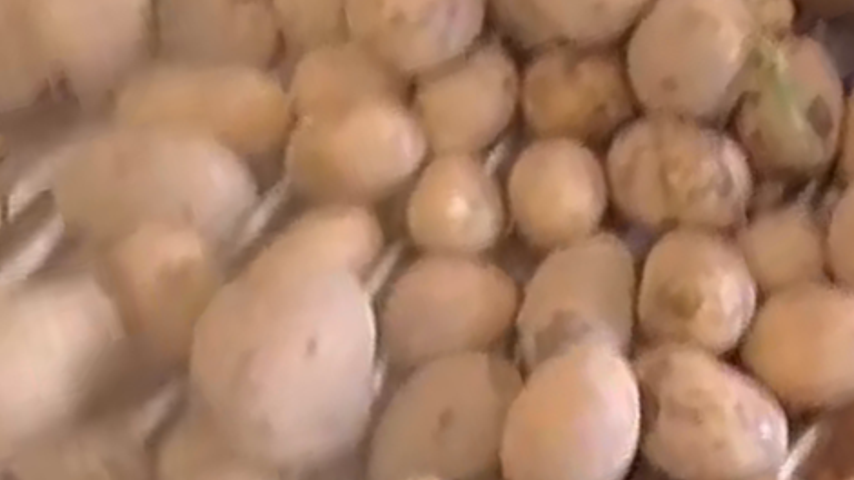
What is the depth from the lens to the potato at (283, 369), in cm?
59.3
